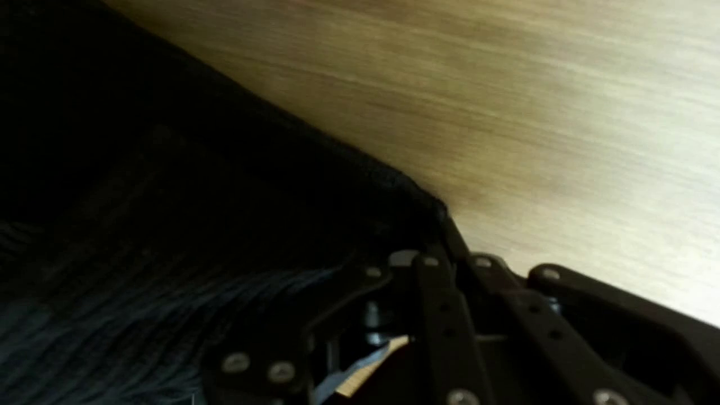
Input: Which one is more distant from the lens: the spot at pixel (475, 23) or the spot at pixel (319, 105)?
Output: The spot at pixel (319, 105)
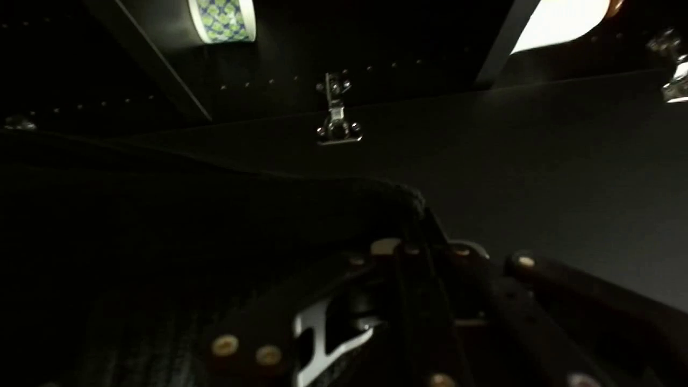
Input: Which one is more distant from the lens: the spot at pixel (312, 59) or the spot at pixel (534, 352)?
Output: The spot at pixel (312, 59)
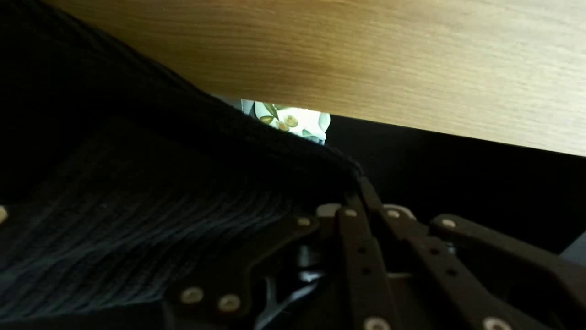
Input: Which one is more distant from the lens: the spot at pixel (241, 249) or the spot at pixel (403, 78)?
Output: The spot at pixel (403, 78)
